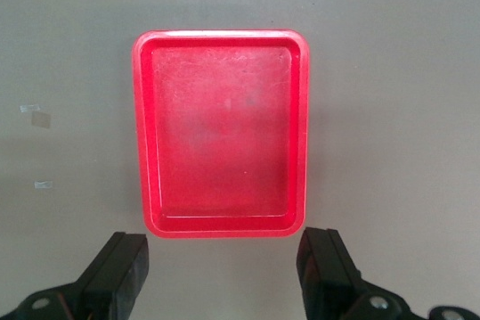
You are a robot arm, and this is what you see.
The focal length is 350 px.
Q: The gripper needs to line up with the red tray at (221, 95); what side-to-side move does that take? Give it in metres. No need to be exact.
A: left 0.03
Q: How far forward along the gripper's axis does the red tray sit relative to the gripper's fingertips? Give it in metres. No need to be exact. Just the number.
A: 0.40
